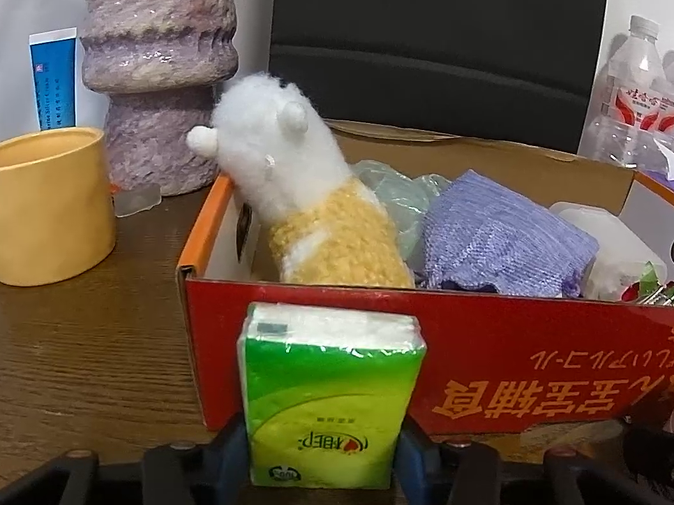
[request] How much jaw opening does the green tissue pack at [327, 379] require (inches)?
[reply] That'd be about 1.8 in.
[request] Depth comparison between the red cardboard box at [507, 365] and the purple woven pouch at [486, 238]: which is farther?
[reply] The purple woven pouch, it's more distant.
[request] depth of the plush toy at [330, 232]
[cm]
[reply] Estimated at 19.1 cm.
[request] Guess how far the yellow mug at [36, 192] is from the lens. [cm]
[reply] Close to 22.6 cm.
